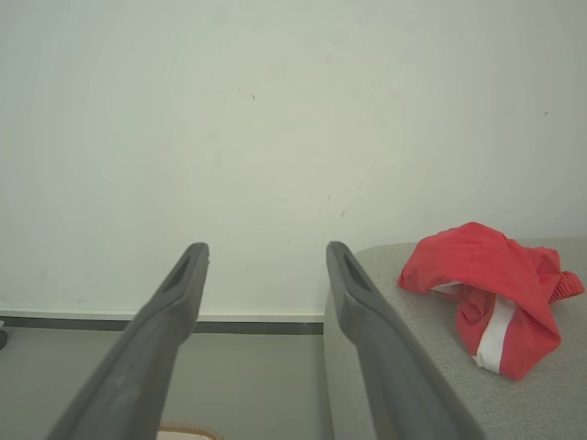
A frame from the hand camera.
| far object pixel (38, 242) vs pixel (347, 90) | pixel (38, 242) |
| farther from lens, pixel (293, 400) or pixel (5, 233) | pixel (5, 233) |
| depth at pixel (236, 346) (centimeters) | 74.6 |
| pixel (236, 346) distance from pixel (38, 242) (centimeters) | 57.3 |
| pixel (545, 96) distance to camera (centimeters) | 56.4 |
